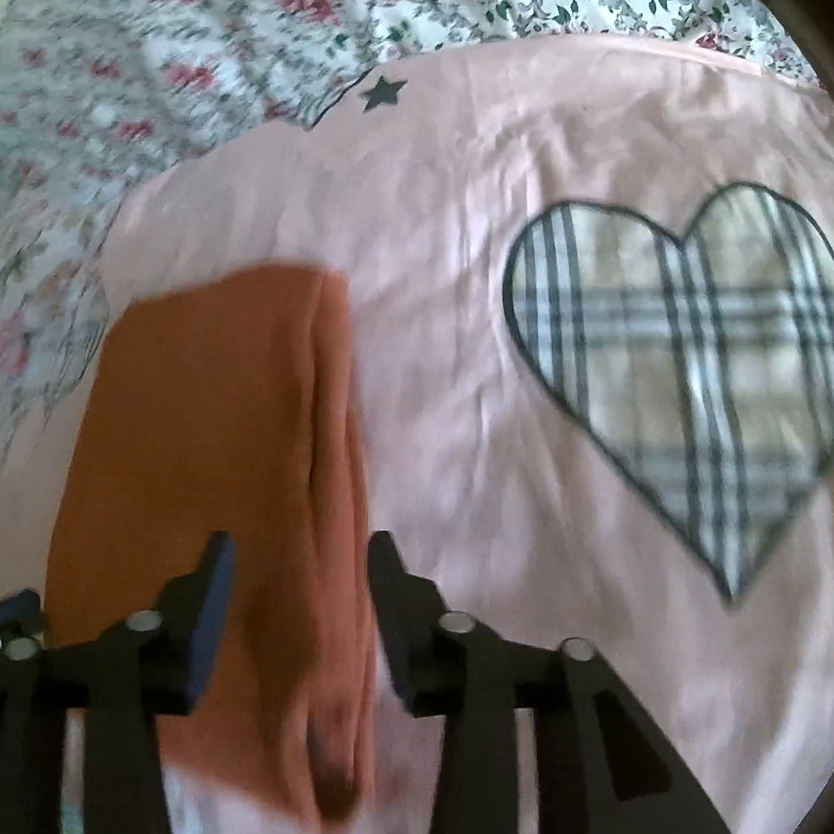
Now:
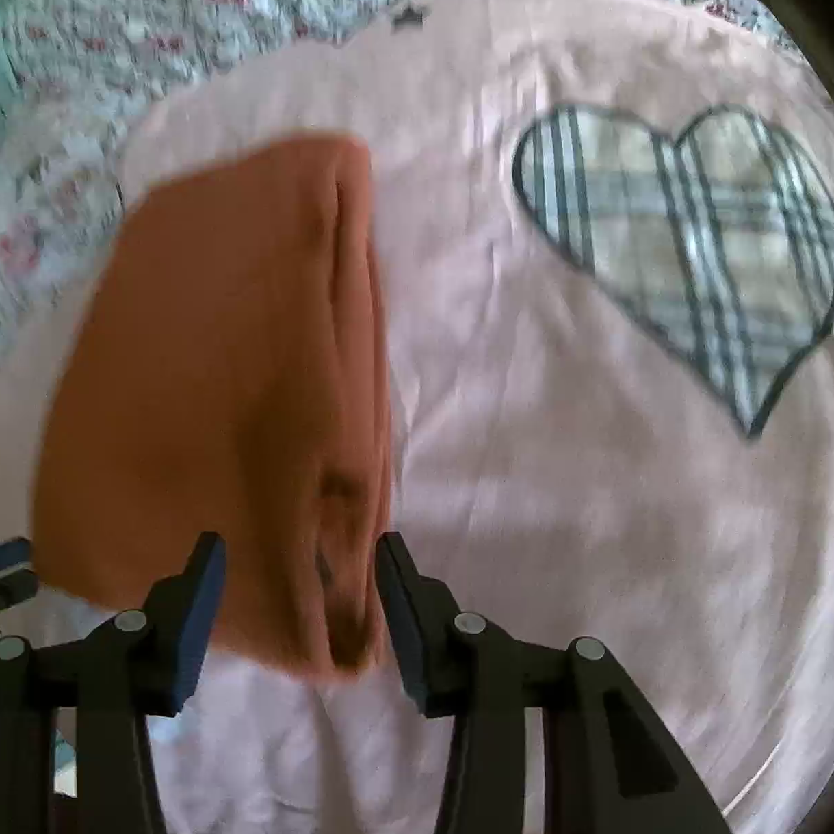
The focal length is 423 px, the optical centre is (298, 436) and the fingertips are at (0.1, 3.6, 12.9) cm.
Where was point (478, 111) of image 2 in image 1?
[464, 216]
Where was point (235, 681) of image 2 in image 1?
[247, 809]
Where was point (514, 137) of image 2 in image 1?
[503, 249]
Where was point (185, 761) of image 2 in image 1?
out of view
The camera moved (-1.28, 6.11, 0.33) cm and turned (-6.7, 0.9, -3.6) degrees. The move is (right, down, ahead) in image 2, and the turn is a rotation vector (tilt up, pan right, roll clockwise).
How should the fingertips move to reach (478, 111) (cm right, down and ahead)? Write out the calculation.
In image 1: (464, 216)
Lens distortion: too large to triangulate
Estimated depth ≈ 18.6 cm
Right of the camera ≈ 11.2 cm
Down from the camera ≈ -20.2 cm
Offset = (right, down, depth) - fingertips = (11.2, -20.2, 18.6) - (0.1, 3.6, 12.9) = (11.1, -23.8, 5.7) cm
Between the fingers? no
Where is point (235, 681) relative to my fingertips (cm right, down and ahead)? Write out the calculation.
In image 1: (247, 809)
Lens distortion: too large to triangulate
Estimated depth ≈ 18.6 cm
Right of the camera ≈ -3.2 cm
Down from the camera ≈ 12.3 cm
Offset = (right, down, depth) - fingertips = (-3.2, 12.3, 18.6) - (0.1, 3.6, 12.9) = (-3.3, 8.7, 5.7) cm
Between the fingers? no
